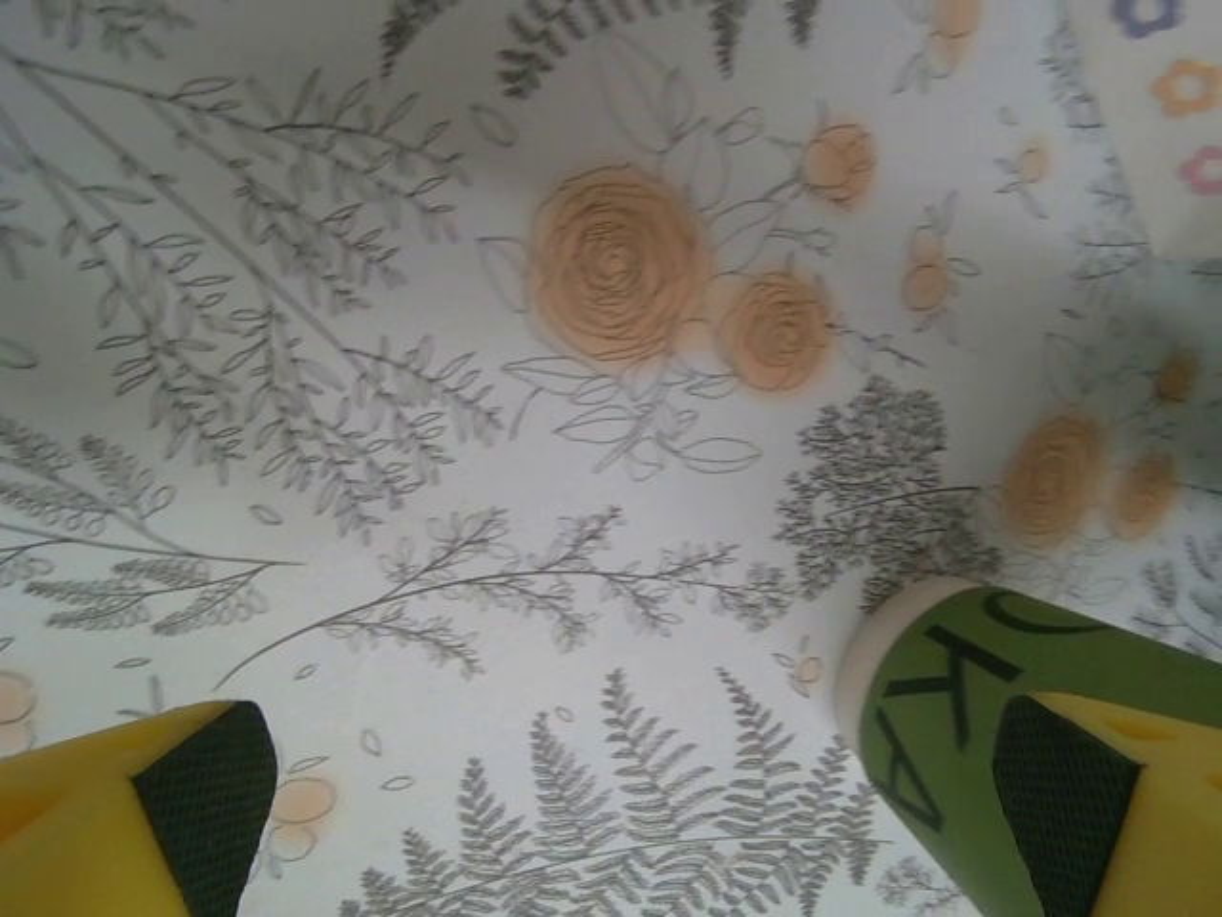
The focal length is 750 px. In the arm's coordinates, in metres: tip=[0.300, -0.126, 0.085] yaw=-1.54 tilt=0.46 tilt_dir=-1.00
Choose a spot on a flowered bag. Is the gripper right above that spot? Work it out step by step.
Flowered bag: pixel (1152, 52)
Spot straight below the gripper: (496, 554)
Error right in the image: about 0.153 m
Error up in the image: about 0.106 m
Image right, in the arm's axes = (cos(yaw), sin(yaw)) = (cos(-1.54), sin(-1.54)) = (0.031, -1.000)
Image up, in the arm's axes = (-sin(yaw), cos(yaw)) = (1.000, 0.031)
Move = error right * image right + error up * image up = 0.153 * (0.031, -1.000) + 0.106 * (1.000, 0.031) = (0.111, -0.150) m
Goal = tip + move = (0.300, -0.126) + (0.111, -0.150) = (0.411, -0.276) m
Length of the move = sqrt(0.111^2 + (-0.150)^2) = 0.187 m
Lined up (within 0.02 m)? 0.187 >= 0.02, so no
